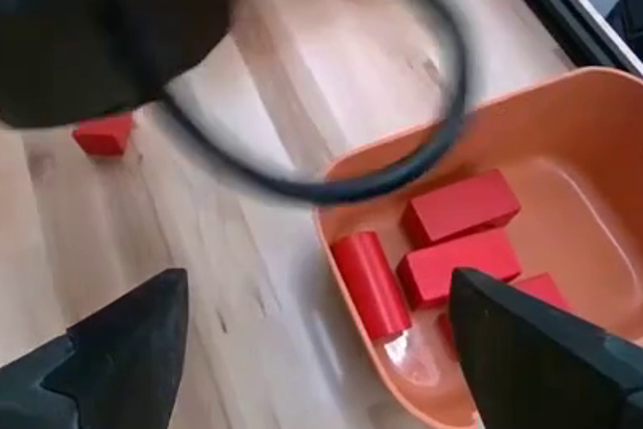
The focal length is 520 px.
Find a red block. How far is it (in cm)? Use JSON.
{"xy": [468, 208], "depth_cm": 31.1}
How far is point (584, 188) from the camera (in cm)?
34.0
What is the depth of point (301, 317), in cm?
32.1
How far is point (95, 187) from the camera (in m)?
0.364
